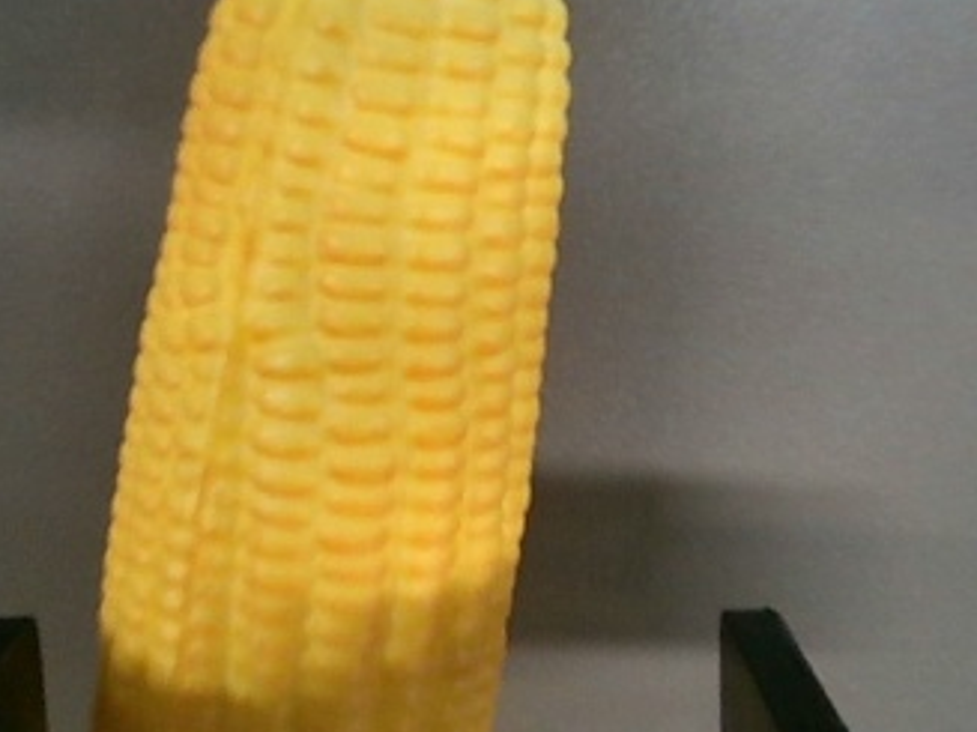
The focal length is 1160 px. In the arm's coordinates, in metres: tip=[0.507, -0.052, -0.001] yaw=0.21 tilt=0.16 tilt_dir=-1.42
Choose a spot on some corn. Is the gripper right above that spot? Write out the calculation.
Corn: at (345, 327)
Where the gripper would land: (385, 631)
Offset right in the image ≈ -0.001 m
Offset up in the image ≈ 0.058 m
Image right, in the arm's axes = (cos(yaw), sin(yaw)) = (cos(0.21), sin(0.21)) = (0.978, 0.208)
Image up, in the arm's axes = (-sin(yaw), cos(yaw)) = (-0.208, 0.978)
Move = offset right · image right + offset up · image up = -0.001 · (0.978, 0.208) + 0.058 · (-0.208, 0.978) = (-0.013, 0.057) m
Target = tip + move = (0.507, -0.052) + (-0.013, 0.057) = (0.494, 0.005) m
Distance to move = √((-0.013)² + 0.057²) = 0.058 m
Lined up (within 0.02 m)? 0.058 ≥ 0.02, so no
